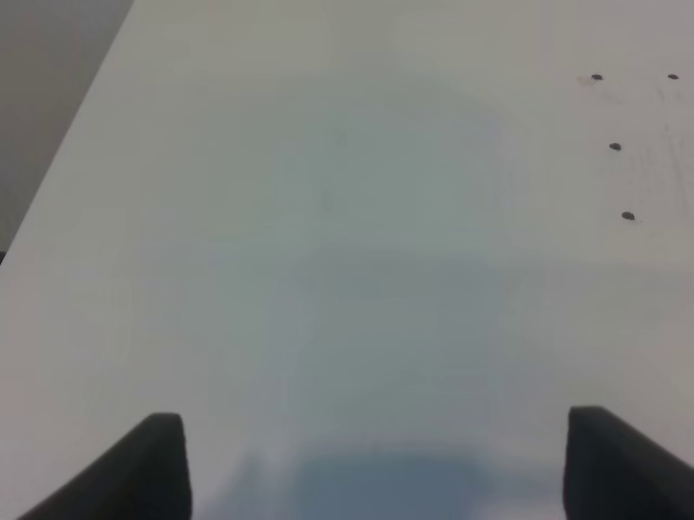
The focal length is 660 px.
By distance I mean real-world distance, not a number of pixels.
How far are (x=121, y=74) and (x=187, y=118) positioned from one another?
7.8cm

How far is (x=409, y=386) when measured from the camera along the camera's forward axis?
335 millimetres

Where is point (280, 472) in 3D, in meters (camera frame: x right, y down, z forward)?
(-0.030, 0.099, 0.305)

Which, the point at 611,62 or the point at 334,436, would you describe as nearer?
the point at 334,436

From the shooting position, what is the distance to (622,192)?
0.415 meters

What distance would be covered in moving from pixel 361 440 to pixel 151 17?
1.327 ft

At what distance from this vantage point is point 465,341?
352mm

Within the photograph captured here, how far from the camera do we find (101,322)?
1.162 feet

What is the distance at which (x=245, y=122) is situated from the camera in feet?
1.507

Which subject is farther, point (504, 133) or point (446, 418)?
point (504, 133)

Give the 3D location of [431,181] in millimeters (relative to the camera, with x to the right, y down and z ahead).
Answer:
(54, -49, 422)

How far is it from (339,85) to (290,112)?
0.155 feet

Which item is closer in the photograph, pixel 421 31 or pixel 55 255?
pixel 55 255

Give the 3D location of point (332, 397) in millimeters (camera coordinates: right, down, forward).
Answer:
(-7, 70, 332)

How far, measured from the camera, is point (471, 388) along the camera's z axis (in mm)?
334

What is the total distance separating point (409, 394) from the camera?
332mm

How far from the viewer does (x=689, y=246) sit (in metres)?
0.389

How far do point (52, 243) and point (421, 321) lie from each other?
0.721 feet

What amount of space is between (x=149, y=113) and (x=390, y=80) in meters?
0.176

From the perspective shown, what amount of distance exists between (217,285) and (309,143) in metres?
0.128

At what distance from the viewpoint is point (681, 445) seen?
31.4cm
